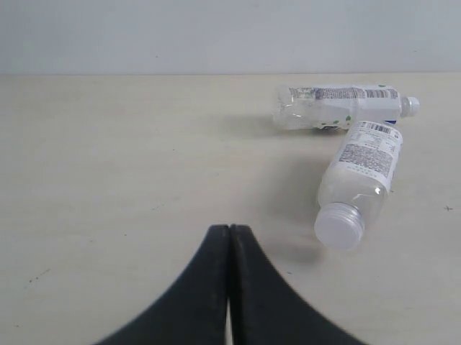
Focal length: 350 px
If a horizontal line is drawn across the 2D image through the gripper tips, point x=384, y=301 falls below it.
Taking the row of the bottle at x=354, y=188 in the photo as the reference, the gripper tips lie below it.
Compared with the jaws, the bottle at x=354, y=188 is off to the right.
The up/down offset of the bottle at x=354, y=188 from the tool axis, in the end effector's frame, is 7.1 cm down.
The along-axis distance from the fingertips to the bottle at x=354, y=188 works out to 19.6 cm.
